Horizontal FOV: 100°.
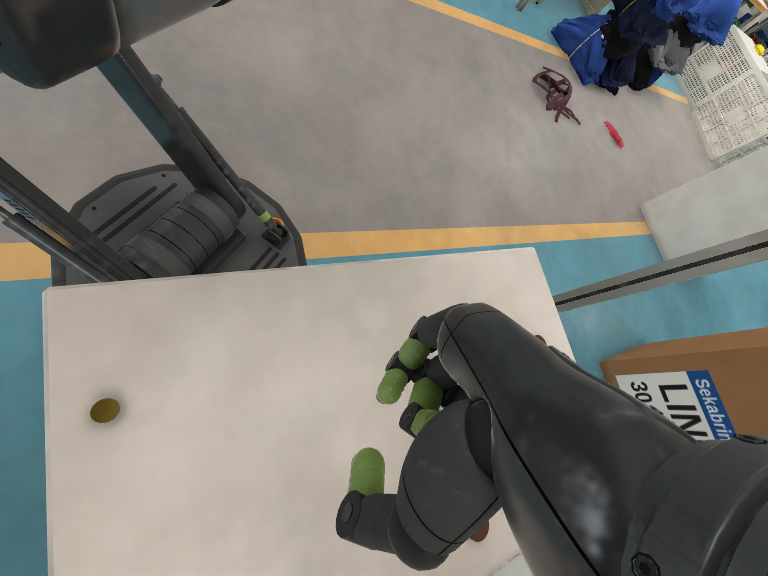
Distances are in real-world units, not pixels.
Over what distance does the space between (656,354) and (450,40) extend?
6.744 ft

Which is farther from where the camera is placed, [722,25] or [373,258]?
[722,25]

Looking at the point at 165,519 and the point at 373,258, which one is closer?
the point at 165,519

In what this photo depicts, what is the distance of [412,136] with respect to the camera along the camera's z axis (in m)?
1.57

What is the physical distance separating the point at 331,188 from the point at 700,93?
191.29 inches

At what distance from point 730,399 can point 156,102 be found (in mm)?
2022

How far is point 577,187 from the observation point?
210.5cm

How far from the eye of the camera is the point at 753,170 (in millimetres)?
1892

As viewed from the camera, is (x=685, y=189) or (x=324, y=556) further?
(x=685, y=189)

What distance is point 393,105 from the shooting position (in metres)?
1.58

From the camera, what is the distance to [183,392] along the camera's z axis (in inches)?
9.87

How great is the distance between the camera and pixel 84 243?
525mm

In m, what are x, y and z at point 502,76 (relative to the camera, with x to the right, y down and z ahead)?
(0.771, -1.376, 2.109)

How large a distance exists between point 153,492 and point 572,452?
278 millimetres

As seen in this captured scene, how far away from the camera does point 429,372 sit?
0.17 metres

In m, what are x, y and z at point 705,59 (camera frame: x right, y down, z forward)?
(3.795, -2.697, 3.826)

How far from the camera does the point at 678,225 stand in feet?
7.27

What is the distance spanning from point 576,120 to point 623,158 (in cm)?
55.1

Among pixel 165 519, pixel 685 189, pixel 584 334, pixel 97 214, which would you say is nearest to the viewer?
pixel 165 519

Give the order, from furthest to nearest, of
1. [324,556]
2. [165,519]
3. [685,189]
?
[685,189] > [324,556] > [165,519]

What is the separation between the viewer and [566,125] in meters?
2.29

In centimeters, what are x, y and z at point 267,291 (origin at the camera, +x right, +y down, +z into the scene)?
(-10.8, 0.3, 30.1)

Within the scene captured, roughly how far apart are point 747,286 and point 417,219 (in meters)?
3.42
